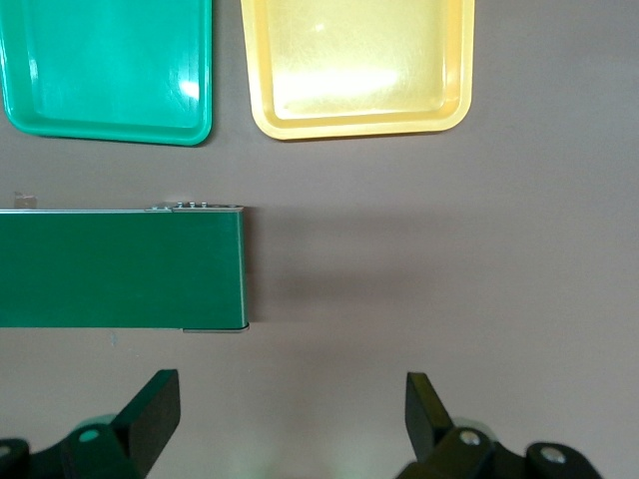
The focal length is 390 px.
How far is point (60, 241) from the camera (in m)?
0.458
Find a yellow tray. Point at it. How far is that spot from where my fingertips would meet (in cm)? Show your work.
Where the fingertips would meet: at (296, 381), depth ≈ 16.4 cm
Yellow tray: at (340, 67), depth ≈ 47.7 cm
Forward = object depth − fingertip depth = 47.7 − 16.4 = 31.3 cm
Right of the fingertips ≈ 3.4 cm
Down from the fingertips ≈ -27.5 cm
Total distance = √(forward² + right² + down²) = √(31.3² + 3.4² + (-27.5)²) = 41.8 cm
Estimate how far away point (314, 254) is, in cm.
53.5
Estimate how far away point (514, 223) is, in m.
0.523
